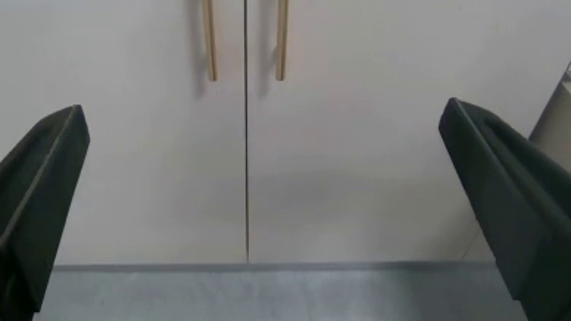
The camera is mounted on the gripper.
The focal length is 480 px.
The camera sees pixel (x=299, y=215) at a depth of 80 cm.
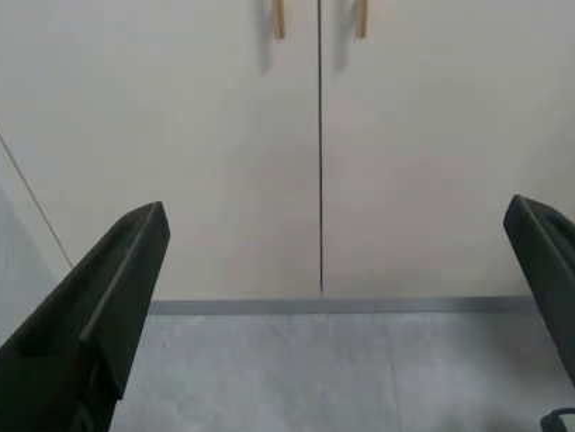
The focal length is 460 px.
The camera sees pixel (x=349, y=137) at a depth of 55 cm.
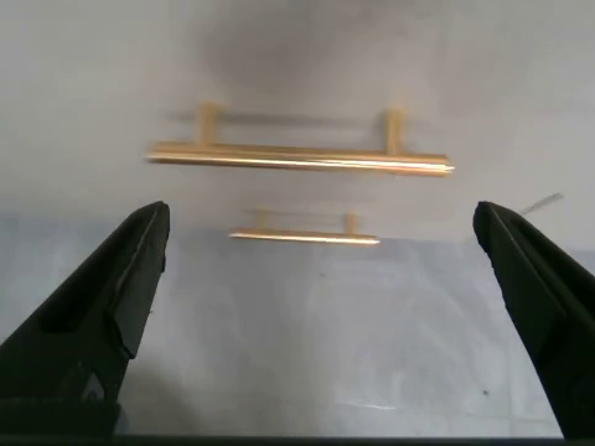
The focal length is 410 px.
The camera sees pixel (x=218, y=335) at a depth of 58 cm.
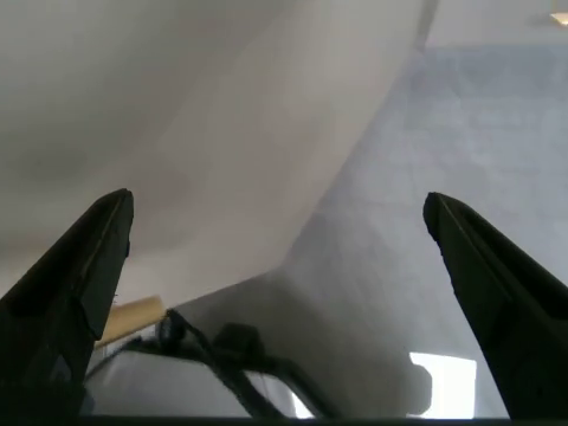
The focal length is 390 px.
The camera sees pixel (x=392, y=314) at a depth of 65 cm.
